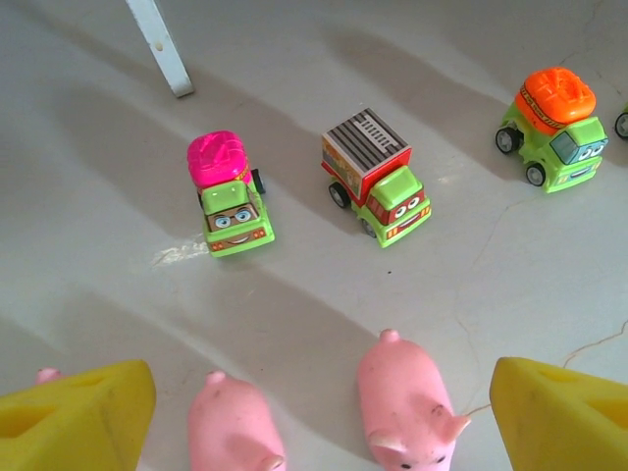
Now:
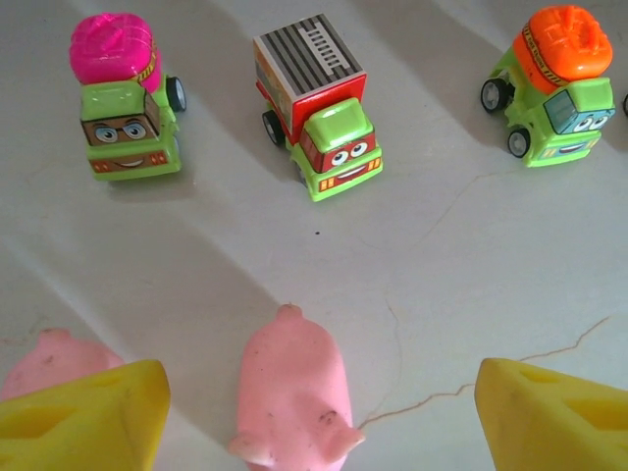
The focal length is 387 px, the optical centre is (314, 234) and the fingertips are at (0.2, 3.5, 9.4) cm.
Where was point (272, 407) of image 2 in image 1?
[394, 407]
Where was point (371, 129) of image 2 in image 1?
[421, 186]
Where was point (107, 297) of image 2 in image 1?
[235, 347]
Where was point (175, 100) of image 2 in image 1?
[259, 186]
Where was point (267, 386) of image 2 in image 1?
[386, 392]
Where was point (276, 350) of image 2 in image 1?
[386, 365]
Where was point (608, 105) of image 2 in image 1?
[602, 137]
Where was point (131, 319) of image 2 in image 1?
[257, 361]
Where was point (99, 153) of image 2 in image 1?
[217, 236]
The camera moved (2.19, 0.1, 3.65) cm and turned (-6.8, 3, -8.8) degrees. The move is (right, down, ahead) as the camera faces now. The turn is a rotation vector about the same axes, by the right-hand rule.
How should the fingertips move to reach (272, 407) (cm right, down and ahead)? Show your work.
Same point in image 1: (394, 407)
Lens distortion: small
With the camera's turn undone = (394, 407) rotated by (6.8, -3, 8.8) degrees = (348, 362)
Parallax in x = 348 - 272 = 76 px
Pixels from centre = 348 - 314 = 34 px
Depth = (focal length · move right - pixels from centre · move ahead) / parallax = (387 · 2.19 - 34 · 3.65) / 76 = (847.53 - 124.1) / 76 = 723.43 / 76 = 9.5 cm
Right of the camera = (x - centre x) · depth / focal length = (272 - 314) · 9.5 / 387 = -1.0 cm
Down from the camera = (y - centre y) · depth / focal length = (407 - 234) · 9.5 / 387 = 4.2 cm
From the fingertips = (right, down, depth) - fingertips = (-1.0, 4.2, 9.5) - (0.2, 3.5, 9.4) = (-1.2, 0.7, 0.1) cm
Is that point where the fingertips would close? yes
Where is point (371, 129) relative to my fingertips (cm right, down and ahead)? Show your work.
Same point in image 1: (421, 186)
Lens distortion: small
With the camera's turn undone = (421, 186) rotated by (6.8, -3, 8.8) degrees = (411, 155)
Parallax in x = 411 - 371 = 40 px
Pixels from centre = 411 - 314 = 97 px
Depth = (focal length · move right - pixels from centre · move ahead) / parallax = (387 · 2.19 - 97 · 3.65) / 40 = (847.53 - 354.05) / 40 = 493.48 / 40 = 12.3 cm
Right of the camera = (x - centre x) · depth / focal length = (371 - 314) · 12.3 / 387 = 1.8 cm
Down from the camera = (y - centre y) · depth / focal length = (129 - 234) · 12.3 / 387 = -3.3 cm
From the fingertips = (right, down, depth) - fingertips = (1.8, -3.3, 12.3) - (0.2, 3.5, 9.4) = (1.6, -6.8, 2.9) cm
Is that point where the fingertips would close? no
